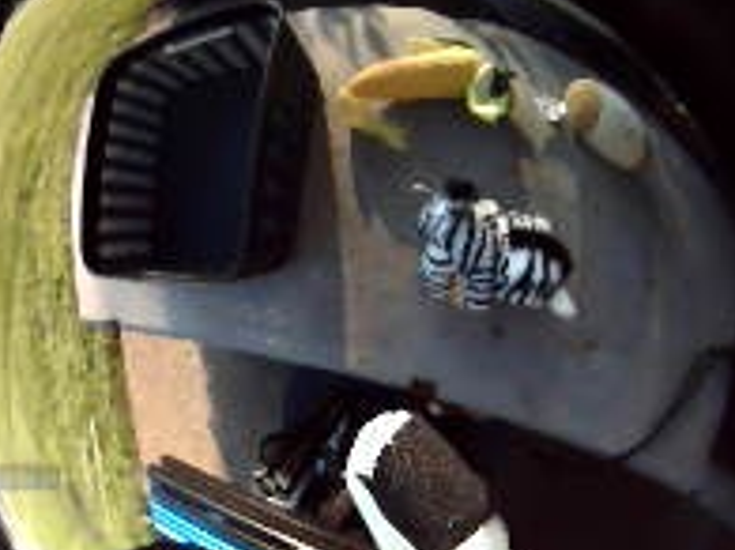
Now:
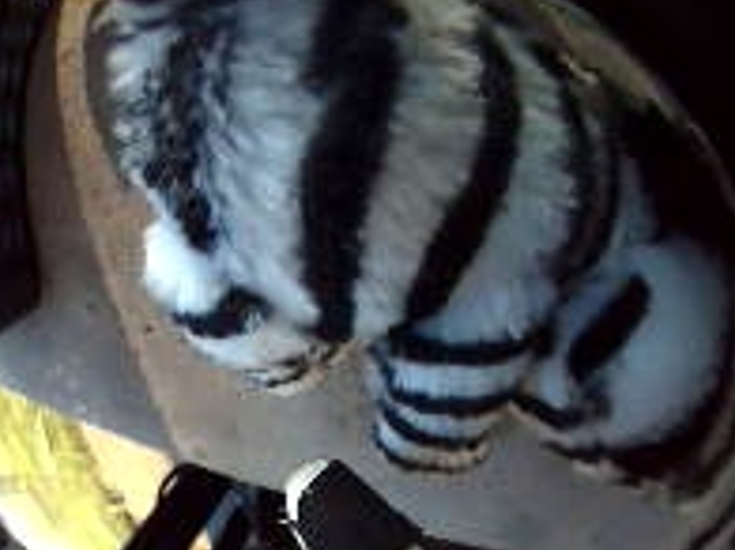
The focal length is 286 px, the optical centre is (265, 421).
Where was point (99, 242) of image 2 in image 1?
[343, 246]
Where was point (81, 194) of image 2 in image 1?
[338, 222]
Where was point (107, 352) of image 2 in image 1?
[323, 299]
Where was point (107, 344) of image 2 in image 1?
[325, 295]
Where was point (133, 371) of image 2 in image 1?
[337, 310]
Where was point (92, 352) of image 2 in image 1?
[310, 299]
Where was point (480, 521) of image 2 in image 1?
[506, 392]
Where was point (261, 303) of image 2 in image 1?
[454, 259]
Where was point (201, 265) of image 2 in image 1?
[446, 252]
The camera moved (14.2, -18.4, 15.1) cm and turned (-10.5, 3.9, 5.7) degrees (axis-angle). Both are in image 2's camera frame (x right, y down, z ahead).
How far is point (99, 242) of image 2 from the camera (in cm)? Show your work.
Same point in image 1: (343, 246)
Lens distortion: too large to triangulate
Depth by eye ≈ 12.4 cm
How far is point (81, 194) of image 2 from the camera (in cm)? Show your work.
Same point in image 1: (338, 222)
Lens distortion: too large to triangulate
Depth by eye ≈ 10.8 cm
